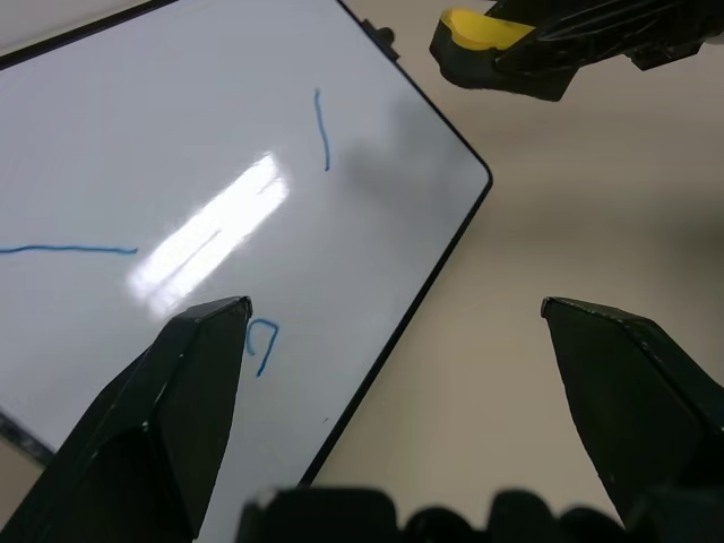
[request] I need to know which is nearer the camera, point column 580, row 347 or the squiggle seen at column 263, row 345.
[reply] point column 580, row 347
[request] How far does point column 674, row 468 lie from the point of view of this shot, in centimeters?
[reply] 6.3
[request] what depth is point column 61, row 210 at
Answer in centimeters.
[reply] 17.4
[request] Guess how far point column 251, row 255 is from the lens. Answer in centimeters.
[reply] 20.6
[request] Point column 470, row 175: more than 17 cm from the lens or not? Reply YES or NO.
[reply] YES.
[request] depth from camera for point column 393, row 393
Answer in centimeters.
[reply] 21.0
